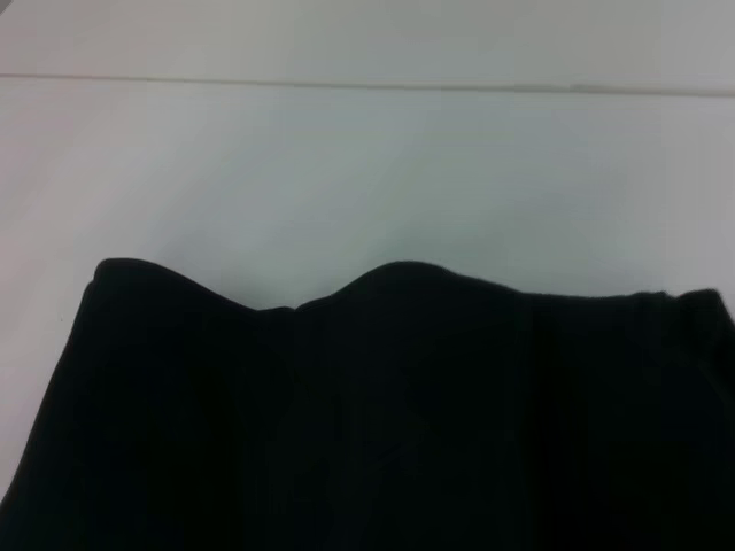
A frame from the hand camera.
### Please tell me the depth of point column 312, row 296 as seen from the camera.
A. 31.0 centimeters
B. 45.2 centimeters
A. 31.0 centimeters

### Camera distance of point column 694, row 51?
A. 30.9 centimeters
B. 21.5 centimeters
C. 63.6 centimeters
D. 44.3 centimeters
A. 30.9 centimeters

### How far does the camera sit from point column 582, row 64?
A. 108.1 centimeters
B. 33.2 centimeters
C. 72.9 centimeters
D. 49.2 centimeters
B. 33.2 centimeters

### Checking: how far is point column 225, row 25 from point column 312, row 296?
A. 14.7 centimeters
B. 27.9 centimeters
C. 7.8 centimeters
B. 27.9 centimeters

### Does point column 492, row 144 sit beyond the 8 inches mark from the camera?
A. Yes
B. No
A. Yes

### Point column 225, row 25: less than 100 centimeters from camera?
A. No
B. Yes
B. Yes

